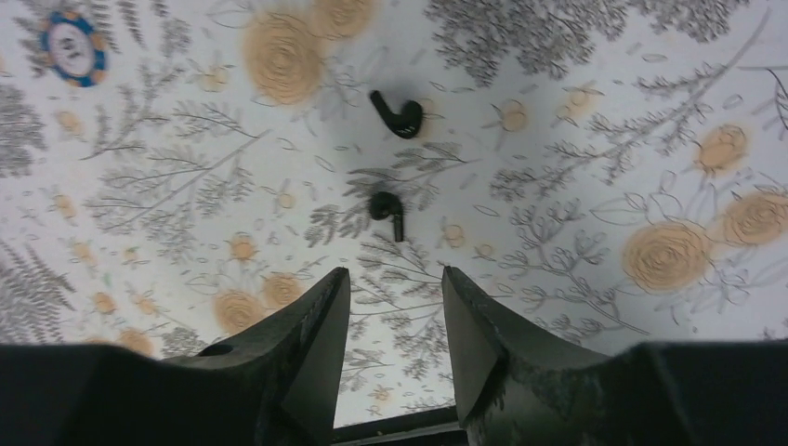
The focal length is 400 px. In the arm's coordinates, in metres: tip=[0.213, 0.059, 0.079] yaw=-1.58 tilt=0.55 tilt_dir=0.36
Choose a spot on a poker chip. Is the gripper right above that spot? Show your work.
Poker chip: pixel (72, 41)
Going straight down, the gripper lands at: (427, 211)
Offset right in the picture: about -0.205 m
Offset up in the picture: about 0.090 m
Picture right, in the arm's axes = (cos(yaw), sin(yaw)) = (cos(-1.58), sin(-1.58)) = (-0.009, -1.000)
Picture up, in the arm's axes = (-sin(yaw), cos(yaw)) = (1.000, -0.009)
Move = offset right * picture right + offset up * picture up = -0.205 * (-0.009, -1.000) + 0.090 * (1.000, -0.009) = (0.092, 0.204) m
New position = tip + move = (0.213, 0.059) + (0.092, 0.204) = (0.305, 0.263) m
Distance to move = sqrt(0.092^2 + 0.204^2) = 0.224 m
Lined up (within 0.02 m)? 0.224 >= 0.02, so no
